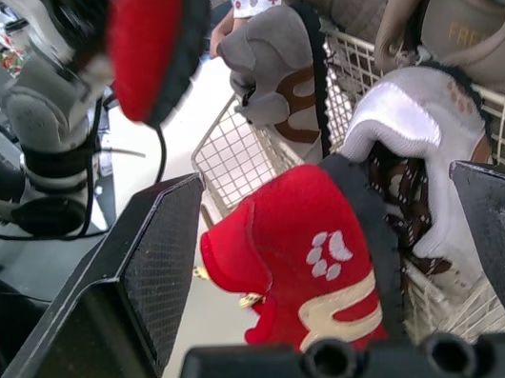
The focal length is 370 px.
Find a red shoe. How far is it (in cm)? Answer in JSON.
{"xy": [161, 7], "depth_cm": 14.6}
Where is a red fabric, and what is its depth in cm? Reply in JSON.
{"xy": [256, 251], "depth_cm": 13.1}
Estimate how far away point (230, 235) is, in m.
0.132
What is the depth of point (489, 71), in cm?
15.4
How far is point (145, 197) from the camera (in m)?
0.077
